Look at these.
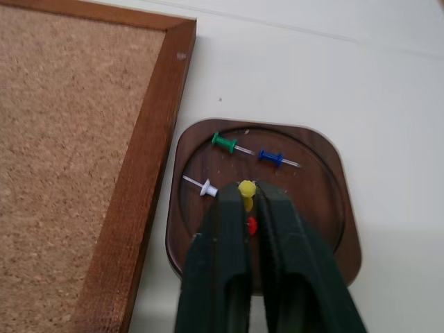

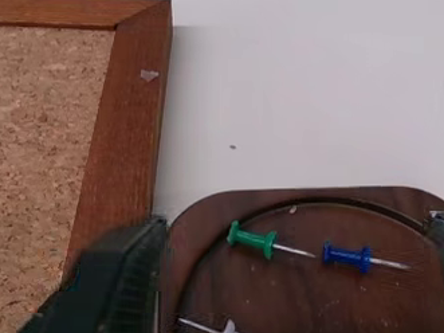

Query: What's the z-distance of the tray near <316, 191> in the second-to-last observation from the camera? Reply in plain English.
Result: The tray near <316, 191> in the second-to-last observation lies at roughly 14.5 cm from the camera.
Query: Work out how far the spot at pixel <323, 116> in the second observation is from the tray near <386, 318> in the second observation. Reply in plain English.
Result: Going straight from the spot at pixel <323, 116> in the second observation to the tray near <386, 318> in the second observation covers 8.1 cm.
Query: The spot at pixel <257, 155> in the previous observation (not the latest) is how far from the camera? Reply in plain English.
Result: The distance from the camera to the spot at pixel <257, 155> in the previous observation (not the latest) is 15.2 cm.
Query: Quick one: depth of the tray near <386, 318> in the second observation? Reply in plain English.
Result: The estimated depth of the tray near <386, 318> in the second observation from the camera is 13.6 cm.
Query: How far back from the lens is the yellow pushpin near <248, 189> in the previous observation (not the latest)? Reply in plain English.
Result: Measured from the camera, the yellow pushpin near <248, 189> in the previous observation (not the latest) is 9.3 cm away.
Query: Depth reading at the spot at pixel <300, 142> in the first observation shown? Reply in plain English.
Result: Along the camera's viewing axis, the spot at pixel <300, 142> in the first observation shown is 16.0 cm out.
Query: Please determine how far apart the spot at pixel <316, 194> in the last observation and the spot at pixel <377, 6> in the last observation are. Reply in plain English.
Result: The spot at pixel <316, 194> in the last observation and the spot at pixel <377, 6> in the last observation sit about 12.1 cm from each other.
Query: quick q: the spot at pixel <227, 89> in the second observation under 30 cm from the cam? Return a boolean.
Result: true
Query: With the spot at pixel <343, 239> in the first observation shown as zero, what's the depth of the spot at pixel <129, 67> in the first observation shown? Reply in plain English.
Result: The distance from the camera to the spot at pixel <129, 67> in the first observation shown minus the distance to the spot at pixel <343, 239> in the first observation shown comes out to 3.5 cm.
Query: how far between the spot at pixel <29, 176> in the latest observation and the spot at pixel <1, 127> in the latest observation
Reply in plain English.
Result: The actual distance between the spot at pixel <29, 176> in the latest observation and the spot at pixel <1, 127> in the latest observation is close to 2.2 cm.
